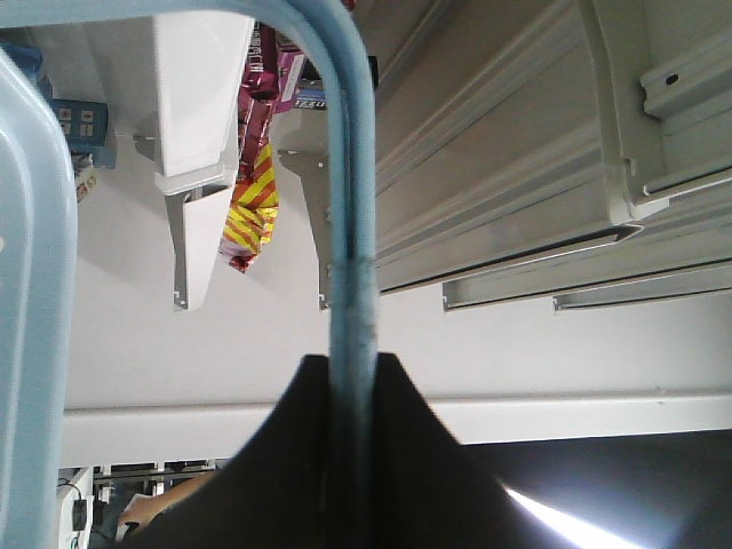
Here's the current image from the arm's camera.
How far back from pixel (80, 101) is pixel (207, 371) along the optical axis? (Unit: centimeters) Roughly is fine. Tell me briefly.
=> Close to 27cm.
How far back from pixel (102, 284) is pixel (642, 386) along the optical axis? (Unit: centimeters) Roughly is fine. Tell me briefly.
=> Close to 34cm.
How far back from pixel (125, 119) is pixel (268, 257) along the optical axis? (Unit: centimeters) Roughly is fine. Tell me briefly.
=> Close to 28cm.
